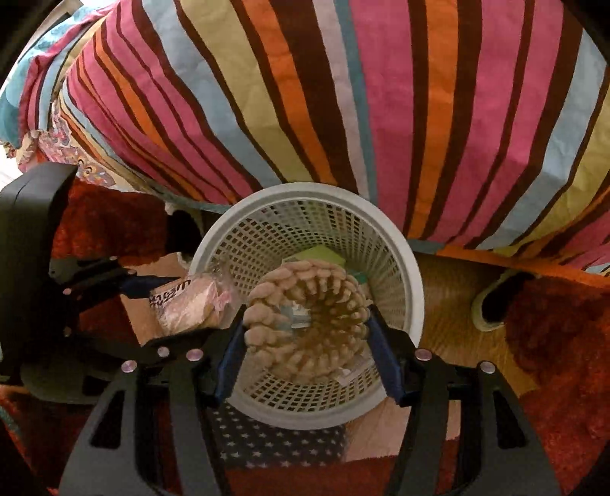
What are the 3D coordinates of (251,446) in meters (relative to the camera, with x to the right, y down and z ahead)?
(-0.060, 0.204, 0.172)

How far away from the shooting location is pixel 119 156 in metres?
0.25

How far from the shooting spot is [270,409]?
0.19 meters

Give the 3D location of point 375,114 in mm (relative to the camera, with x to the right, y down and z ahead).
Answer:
(41, -83, 123)

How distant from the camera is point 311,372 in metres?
0.09

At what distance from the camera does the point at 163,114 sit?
16.3 centimetres

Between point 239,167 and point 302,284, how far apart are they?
0.581ft

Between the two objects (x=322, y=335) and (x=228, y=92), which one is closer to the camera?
(x=322, y=335)

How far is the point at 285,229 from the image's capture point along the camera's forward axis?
0.29 m

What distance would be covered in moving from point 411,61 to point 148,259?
468 mm

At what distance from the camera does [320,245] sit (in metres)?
0.34

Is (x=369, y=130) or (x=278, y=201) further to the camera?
(x=278, y=201)

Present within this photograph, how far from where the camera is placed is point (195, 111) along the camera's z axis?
0.516 ft

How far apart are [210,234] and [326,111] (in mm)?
186

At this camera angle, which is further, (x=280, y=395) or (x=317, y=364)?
(x=280, y=395)

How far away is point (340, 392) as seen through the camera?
19.5cm

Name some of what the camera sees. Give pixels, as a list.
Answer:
- bumpy ring (307,322)

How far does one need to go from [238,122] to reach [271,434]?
0.30m
